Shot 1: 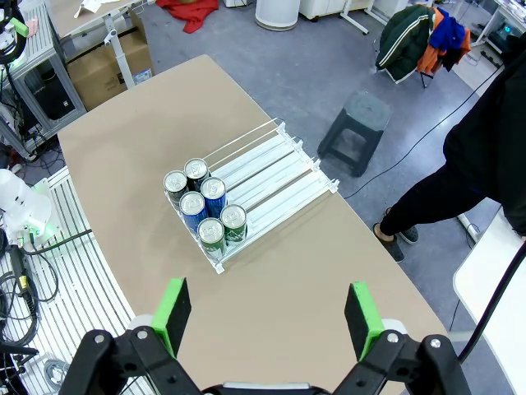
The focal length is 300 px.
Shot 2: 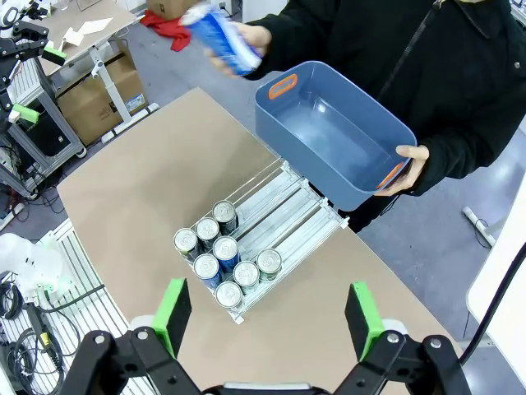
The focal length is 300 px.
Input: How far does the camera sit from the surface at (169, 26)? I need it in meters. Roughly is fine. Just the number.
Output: 2.4
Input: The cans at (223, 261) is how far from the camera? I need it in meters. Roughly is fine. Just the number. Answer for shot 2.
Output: 0.6
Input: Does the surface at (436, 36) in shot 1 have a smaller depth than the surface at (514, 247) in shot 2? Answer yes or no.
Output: no
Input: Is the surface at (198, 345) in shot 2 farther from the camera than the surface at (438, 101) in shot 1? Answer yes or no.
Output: no
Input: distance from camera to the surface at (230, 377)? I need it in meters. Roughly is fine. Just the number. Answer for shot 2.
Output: 0.6
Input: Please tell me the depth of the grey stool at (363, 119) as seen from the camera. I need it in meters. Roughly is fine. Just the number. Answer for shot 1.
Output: 1.5
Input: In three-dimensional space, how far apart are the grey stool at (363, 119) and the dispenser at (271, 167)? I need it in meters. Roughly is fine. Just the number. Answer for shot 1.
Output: 1.0
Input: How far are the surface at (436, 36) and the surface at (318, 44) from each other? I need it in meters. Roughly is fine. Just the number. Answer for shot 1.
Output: 1.1
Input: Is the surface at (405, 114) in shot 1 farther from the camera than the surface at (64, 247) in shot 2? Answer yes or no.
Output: yes
